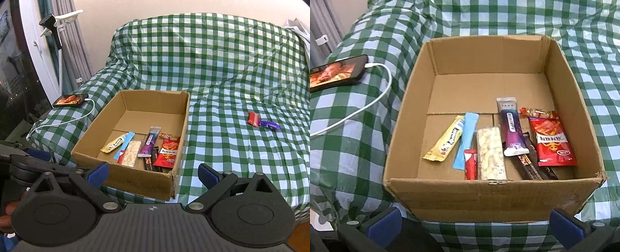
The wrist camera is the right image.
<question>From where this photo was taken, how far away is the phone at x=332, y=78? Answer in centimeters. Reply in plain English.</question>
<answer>The phone at x=332, y=78 appears at a camera distance of 36.7 cm.</answer>
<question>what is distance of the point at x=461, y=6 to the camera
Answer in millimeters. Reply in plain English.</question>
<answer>The estimated depth of the point at x=461, y=6 from the camera is 680 mm.</answer>
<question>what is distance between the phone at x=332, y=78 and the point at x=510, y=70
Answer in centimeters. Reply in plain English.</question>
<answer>A string stretched from the phone at x=332, y=78 to the point at x=510, y=70 would measure 38.8 cm.</answer>
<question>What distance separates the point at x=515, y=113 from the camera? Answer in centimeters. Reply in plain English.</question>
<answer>The camera sees the point at x=515, y=113 at a depth of 42.6 cm.</answer>
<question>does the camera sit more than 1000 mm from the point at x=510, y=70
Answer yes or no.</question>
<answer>no</answer>
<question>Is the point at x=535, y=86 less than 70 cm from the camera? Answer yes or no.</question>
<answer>yes</answer>
